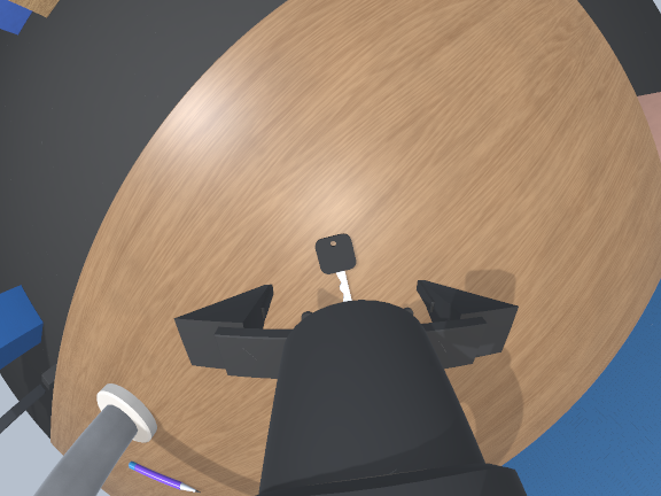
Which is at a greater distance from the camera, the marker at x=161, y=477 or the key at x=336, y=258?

The marker

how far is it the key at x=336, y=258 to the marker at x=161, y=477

~46.6 centimeters

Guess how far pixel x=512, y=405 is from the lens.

~22.7 centimeters

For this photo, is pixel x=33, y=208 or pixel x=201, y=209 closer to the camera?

Pixel x=201, y=209

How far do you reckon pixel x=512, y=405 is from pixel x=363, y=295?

~24.5 centimeters

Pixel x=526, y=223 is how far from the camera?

~18.3 centimeters

